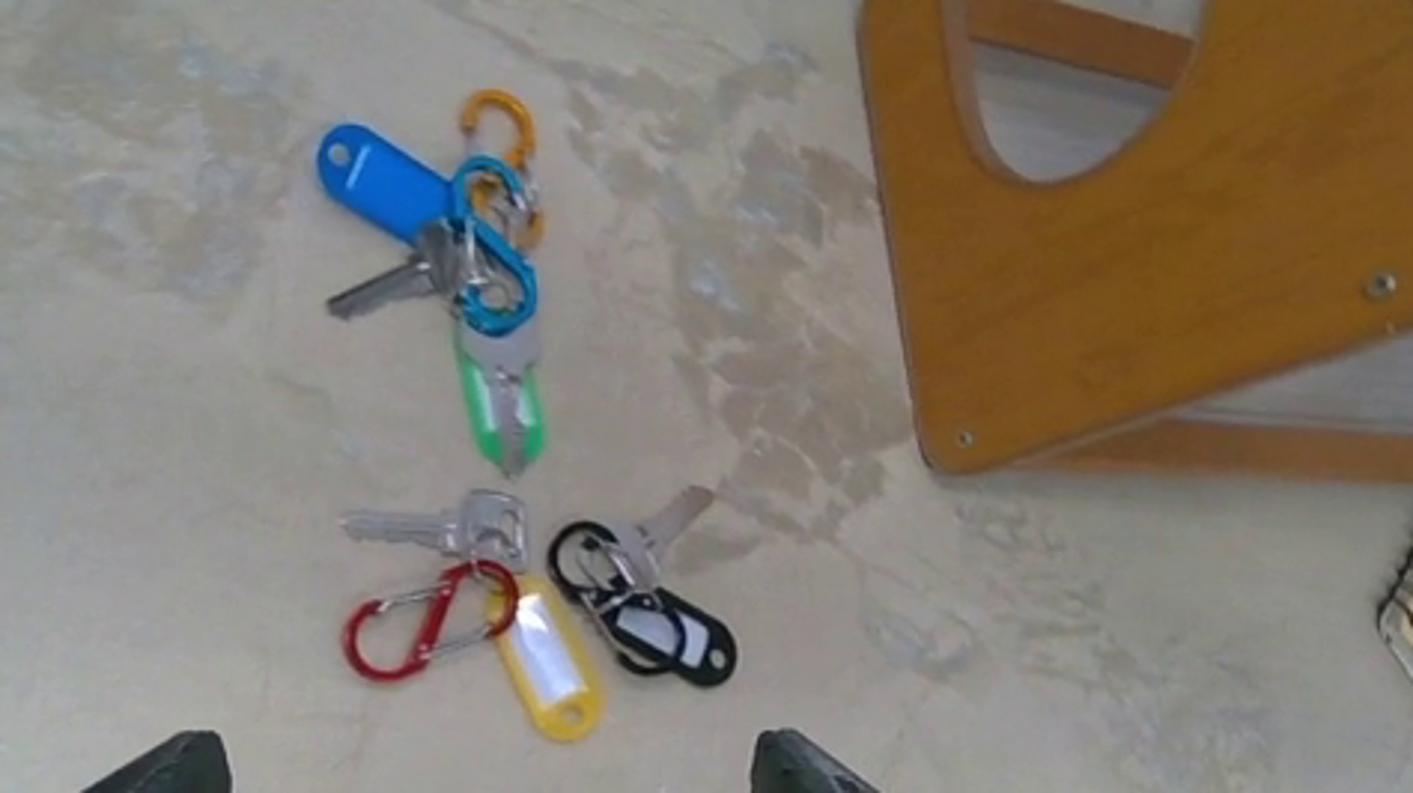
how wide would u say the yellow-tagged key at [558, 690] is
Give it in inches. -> Around 0.8 inches across.
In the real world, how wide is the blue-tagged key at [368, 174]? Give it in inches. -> Around 0.8 inches across.
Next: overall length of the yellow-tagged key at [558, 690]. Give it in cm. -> Approximately 4.3 centimeters.
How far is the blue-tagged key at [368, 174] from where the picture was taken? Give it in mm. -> It's 323 millimeters away.
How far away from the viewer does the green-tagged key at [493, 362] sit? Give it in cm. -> Roughly 33.8 centimeters.
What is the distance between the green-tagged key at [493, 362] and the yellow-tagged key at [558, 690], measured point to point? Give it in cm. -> My estimate is 9.7 centimeters.
